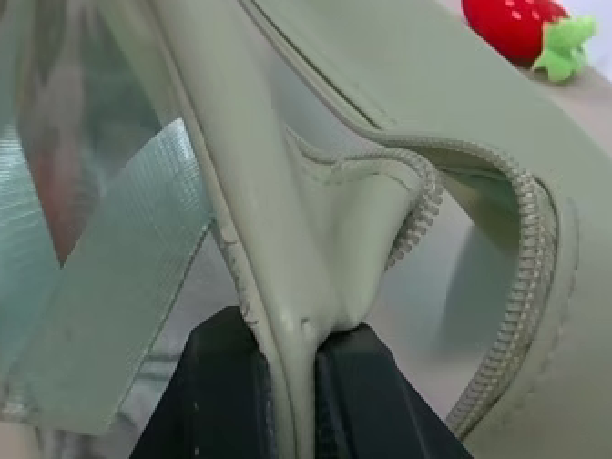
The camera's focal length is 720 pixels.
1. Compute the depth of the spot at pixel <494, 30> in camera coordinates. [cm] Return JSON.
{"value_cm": 65.9}
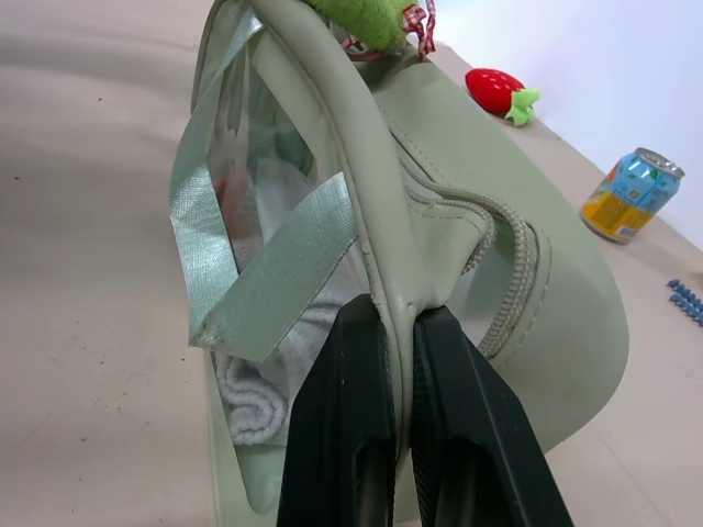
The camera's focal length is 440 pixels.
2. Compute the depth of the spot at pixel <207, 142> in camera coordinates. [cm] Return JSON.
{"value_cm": 18.2}
